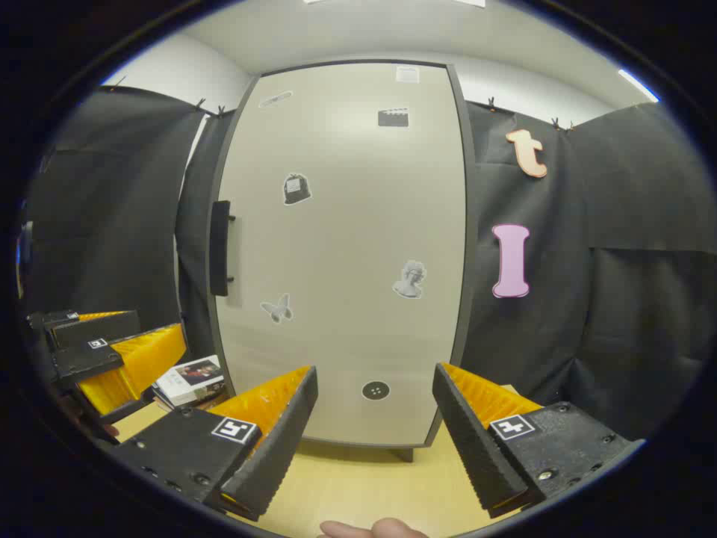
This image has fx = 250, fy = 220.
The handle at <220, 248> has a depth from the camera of 0.30 meters.
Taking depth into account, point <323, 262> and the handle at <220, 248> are 0.16 meters apart.
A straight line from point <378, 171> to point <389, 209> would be 0.06 meters long.
